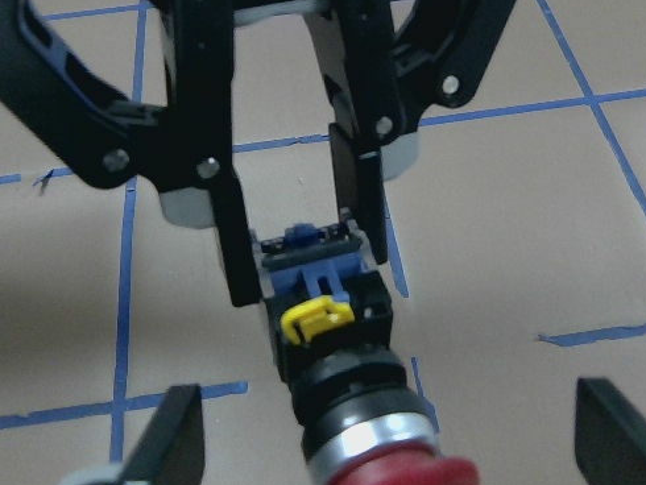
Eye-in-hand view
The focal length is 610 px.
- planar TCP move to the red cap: 5 mm right / 15 mm down
